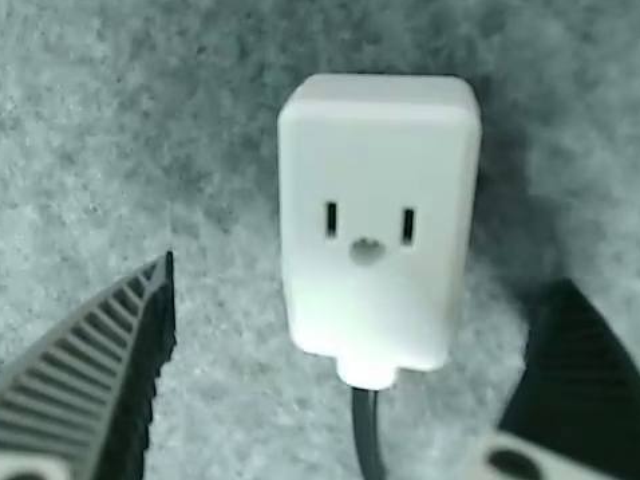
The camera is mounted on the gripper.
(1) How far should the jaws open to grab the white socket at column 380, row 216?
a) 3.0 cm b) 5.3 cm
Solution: a) 3.0 cm
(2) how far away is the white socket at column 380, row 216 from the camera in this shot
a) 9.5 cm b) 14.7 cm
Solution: a) 9.5 cm
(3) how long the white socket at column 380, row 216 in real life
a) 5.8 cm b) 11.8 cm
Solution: a) 5.8 cm
